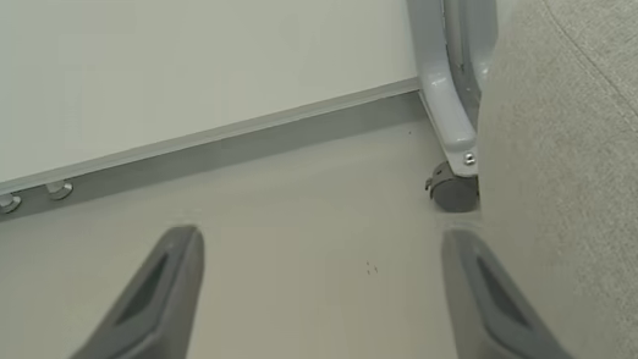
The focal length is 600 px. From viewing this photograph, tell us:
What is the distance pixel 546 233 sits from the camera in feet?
1.00

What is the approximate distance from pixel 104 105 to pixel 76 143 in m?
0.08

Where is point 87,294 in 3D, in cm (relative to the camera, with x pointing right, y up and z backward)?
(-28.8, -14.4, -72.9)

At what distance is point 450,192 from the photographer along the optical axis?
68.0 centimetres

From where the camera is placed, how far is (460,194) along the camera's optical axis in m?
0.68

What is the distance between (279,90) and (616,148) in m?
0.57

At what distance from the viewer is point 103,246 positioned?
0.79 meters

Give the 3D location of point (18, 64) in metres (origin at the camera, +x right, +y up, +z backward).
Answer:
(-0.373, 0.144, -0.732)

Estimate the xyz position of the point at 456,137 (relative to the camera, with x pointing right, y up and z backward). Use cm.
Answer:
(15.6, 4.7, -68.9)

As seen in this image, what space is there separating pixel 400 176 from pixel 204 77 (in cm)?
28.0

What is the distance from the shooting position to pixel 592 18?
1.050 feet

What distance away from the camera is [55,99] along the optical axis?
0.77m

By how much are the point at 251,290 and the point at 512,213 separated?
380 millimetres

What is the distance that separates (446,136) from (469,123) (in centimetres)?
3.2

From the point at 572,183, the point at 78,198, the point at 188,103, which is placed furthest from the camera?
the point at 78,198

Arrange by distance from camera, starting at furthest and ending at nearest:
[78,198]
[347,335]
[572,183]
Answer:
1. [78,198]
2. [347,335]
3. [572,183]

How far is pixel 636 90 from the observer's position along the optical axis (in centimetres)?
26.9

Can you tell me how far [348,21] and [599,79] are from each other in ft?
1.58

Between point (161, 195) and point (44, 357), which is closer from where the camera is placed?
point (44, 357)

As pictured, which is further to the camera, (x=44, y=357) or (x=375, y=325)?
(x=44, y=357)

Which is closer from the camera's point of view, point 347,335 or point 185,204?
point 347,335

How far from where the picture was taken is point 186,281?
0.321 ft

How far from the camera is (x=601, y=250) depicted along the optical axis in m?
0.25
